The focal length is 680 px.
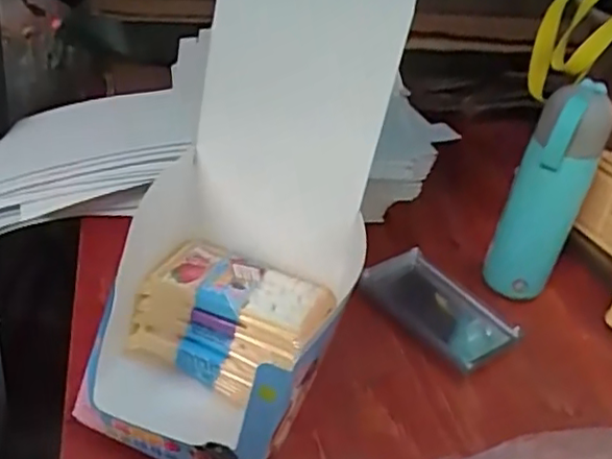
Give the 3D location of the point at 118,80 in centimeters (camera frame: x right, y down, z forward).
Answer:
(-28.2, -22.3, 101.5)

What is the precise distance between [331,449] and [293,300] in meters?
0.116

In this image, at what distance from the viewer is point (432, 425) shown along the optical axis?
550 mm

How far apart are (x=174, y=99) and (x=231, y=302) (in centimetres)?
39.5

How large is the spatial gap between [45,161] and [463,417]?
48.8cm

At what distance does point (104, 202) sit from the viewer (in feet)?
2.244

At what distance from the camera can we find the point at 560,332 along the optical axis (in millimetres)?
671

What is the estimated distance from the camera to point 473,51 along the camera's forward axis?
106.4 centimetres

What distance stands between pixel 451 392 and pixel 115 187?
37.1 cm

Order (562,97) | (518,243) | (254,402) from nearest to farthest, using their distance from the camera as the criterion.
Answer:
1. (254,402)
2. (562,97)
3. (518,243)

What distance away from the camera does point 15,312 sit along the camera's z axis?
1120 mm

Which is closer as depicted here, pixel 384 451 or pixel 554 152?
pixel 384 451

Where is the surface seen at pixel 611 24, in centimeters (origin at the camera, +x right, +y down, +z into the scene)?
(31.7, -21.3, 71.2)

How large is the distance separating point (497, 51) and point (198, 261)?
745mm

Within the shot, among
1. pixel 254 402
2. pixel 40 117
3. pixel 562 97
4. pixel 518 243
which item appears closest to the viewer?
pixel 254 402

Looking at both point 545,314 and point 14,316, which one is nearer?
point 545,314

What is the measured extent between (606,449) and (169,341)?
1.109ft

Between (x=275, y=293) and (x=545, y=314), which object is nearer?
(x=275, y=293)

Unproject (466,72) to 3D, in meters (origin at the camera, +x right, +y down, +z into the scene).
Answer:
(0.259, -0.253, 1.101)

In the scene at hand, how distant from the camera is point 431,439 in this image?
1.785ft

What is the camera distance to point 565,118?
0.585 meters

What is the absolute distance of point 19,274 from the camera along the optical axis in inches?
41.12

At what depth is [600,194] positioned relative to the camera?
0.739 meters
